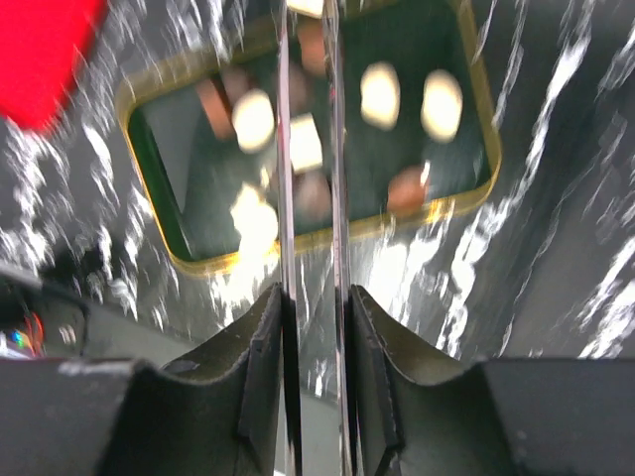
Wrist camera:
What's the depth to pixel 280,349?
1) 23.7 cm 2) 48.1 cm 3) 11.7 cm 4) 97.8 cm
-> 3
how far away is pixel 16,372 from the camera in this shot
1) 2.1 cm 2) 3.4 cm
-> 2
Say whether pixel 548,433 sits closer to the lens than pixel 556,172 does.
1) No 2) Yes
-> 2
